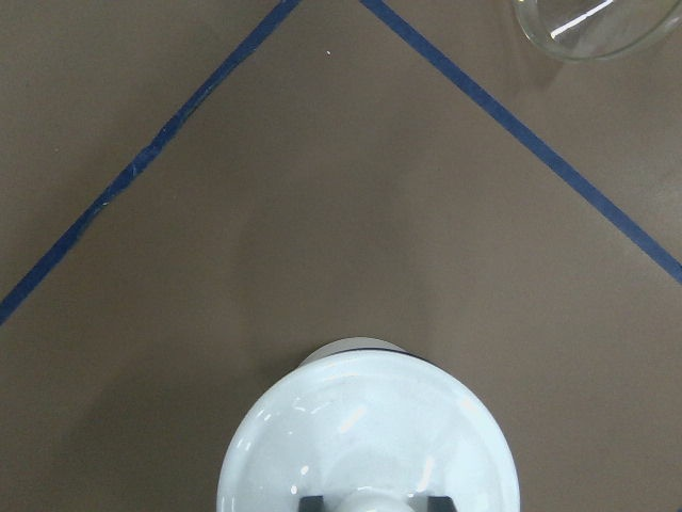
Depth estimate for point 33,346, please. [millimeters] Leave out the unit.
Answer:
307
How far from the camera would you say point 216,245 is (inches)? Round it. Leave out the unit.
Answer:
12
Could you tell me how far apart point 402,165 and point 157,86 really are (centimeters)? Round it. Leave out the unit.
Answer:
16
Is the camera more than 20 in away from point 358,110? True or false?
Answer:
false
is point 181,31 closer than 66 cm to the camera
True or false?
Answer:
true
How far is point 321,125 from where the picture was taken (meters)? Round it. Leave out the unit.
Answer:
0.31
